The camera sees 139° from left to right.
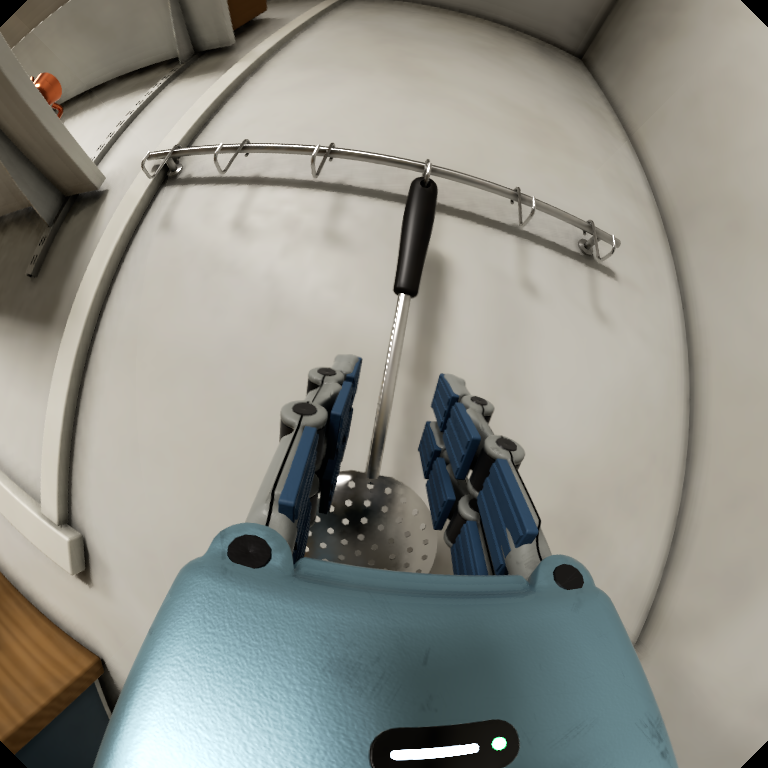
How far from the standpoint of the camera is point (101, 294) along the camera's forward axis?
0.244 metres

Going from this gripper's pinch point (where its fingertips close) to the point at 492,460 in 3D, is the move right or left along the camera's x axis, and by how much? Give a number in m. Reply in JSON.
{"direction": "right", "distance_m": 0.031}

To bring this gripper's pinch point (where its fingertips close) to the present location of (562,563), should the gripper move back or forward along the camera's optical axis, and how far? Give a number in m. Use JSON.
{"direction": "back", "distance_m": 0.095}

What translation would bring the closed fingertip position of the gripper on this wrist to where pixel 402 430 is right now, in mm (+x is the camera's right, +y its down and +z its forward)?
(12, 20, 117)

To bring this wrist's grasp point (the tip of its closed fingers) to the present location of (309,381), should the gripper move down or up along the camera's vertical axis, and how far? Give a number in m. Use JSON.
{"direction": "up", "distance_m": 0.020}

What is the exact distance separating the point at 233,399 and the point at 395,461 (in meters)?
0.150

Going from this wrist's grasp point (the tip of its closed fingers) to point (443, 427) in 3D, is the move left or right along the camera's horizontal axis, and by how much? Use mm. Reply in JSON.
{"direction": "right", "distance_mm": 23}

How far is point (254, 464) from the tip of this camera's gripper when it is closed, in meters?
0.160

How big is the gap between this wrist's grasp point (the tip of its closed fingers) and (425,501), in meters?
0.140

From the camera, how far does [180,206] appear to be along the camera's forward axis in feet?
0.907

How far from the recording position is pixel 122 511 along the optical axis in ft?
0.735

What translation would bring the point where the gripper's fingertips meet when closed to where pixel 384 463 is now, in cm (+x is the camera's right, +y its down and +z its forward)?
(-0.4, 4.7, 11.2)

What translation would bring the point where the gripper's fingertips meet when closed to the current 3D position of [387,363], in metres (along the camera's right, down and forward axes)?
(-0.002, -0.033, 0.056)

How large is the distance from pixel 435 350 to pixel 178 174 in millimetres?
393

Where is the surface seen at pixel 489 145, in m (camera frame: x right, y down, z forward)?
(0.145, -0.328, 0.331)

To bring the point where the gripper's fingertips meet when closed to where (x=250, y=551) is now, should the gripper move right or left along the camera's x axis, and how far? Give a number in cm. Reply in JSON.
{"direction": "left", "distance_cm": 2.7}

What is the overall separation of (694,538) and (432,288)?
480 mm

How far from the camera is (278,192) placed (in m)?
0.289

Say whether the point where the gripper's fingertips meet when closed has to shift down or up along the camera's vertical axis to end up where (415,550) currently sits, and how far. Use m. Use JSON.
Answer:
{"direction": "down", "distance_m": 0.087}

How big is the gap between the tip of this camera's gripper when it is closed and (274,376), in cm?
15.2
